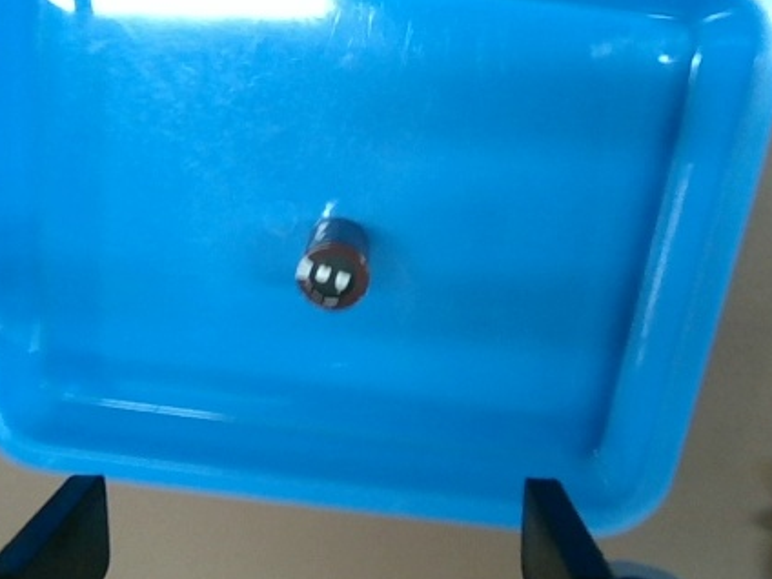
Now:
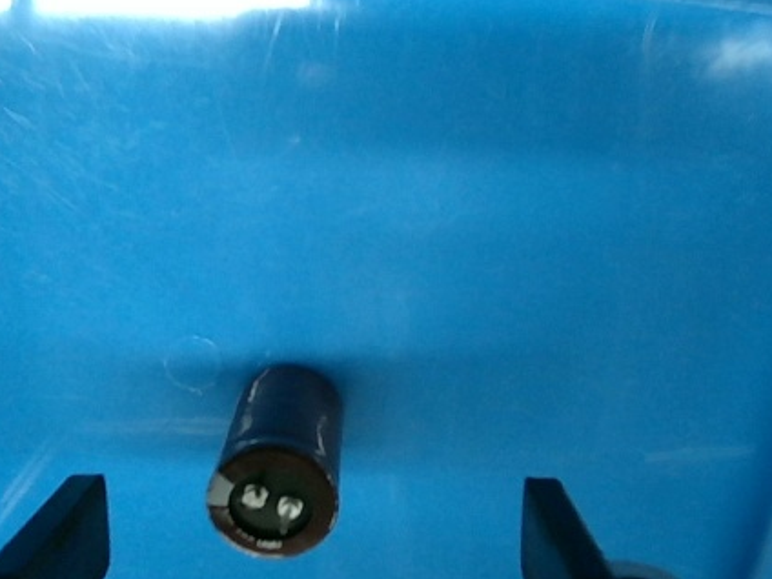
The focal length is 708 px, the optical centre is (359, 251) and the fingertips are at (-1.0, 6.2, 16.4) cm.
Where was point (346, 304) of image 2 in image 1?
[373, 181]
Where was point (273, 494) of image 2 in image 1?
[334, 271]
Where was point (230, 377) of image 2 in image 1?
[303, 225]
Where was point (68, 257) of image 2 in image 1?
[210, 151]
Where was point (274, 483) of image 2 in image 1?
[334, 264]
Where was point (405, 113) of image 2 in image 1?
[407, 67]
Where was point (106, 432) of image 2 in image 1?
[228, 262]
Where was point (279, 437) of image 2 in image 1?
[338, 241]
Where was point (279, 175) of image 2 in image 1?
[335, 103]
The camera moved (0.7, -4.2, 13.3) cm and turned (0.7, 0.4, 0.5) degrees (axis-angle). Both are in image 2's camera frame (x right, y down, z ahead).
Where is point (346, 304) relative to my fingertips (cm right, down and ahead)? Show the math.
Match in image 1: (373, 181)
Lens distortion: small
Corrected for the turn = (373, 181) rotated by (-0.7, -0.4, -0.5) degrees = (367, 190)
Disparity in y = 190 − 304 = -114 px
Pixels from centre = 190 − 251 = -61 px
Depth = (focal length × move down − pixels from centre × move ahead) ÷ disparity = (708 × (-4.2) − (-61) × 13.3) ÷ (-114) = (-2973.6 − (-811.3)) ÷ (-114) = -2162.3 ÷ (-114) = 19.0 cm
Right of the camera = (x − centre x) × depth ÷ focal length = (346 − 359) × 19.0 ÷ 708 = -0.3 cm
Down from the camera = (y − centre y) × depth ÷ focal length = (304 − 251) × 19.0 ÷ 708 = 1.4 cm
Offset = (right, down, depth) − fingertips = (-0.3, 1.4, 19.0) − (-1.0, 6.2, 16.4) = (0.7, -4.8, 2.6) cm
Between the fingers? no
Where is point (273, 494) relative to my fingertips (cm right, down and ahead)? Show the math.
Match in image 1: (334, 271)
Lens distortion: small
Corrected for the turn = (334, 271) rotated by (-0.7, -0.4, -0.5) degrees = (329, 280)
Disparity in y = 280 − 494 = -214 px
Pixels from centre = 280 − 251 = 29 px
Depth = (focal length × move down − pixels from centre × move ahead) ÷ disparity = (708 × (-4.2) − 29 × 13.3) ÷ (-214) = (-2973.6 − 385.7) ÷ (-214) = -3359.3 ÷ (-214) = 15.7 cm
Right of the camera = (x − centre x) × depth ÷ focal length = (273 − 359) × 15.7 ÷ 708 = -1.9 cm
Down from the camera = (y − centre y) × depth ÷ focal length = (494 − 251) × 15.7 ÷ 708 = 5.4 cm
Offset = (right, down, depth) − fingertips = (-1.9, 5.4, 15.7) − (-1.0, 6.2, 16.4) = (-0.9, -0.8, -0.7) cm
Between the fingers? yes
